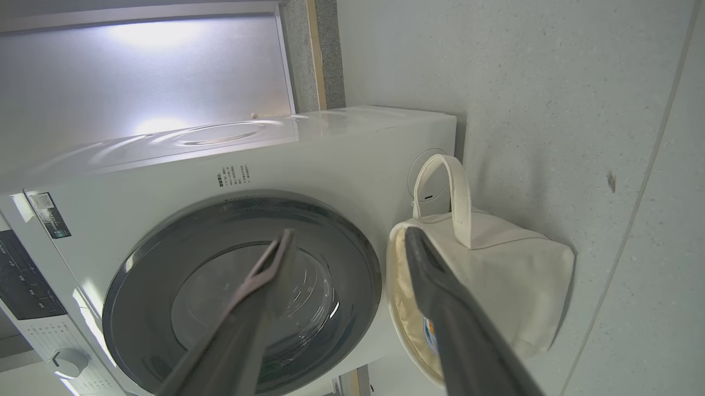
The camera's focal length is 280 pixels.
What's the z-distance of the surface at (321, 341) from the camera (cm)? approx. 59.4 cm
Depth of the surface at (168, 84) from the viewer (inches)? approx. 42.8 in
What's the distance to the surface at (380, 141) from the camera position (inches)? approx. 18.3 in
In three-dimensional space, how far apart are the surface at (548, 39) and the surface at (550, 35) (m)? approx. 0.006 m
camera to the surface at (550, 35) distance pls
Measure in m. approx. 0.399 m
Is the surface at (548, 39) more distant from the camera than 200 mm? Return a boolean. true
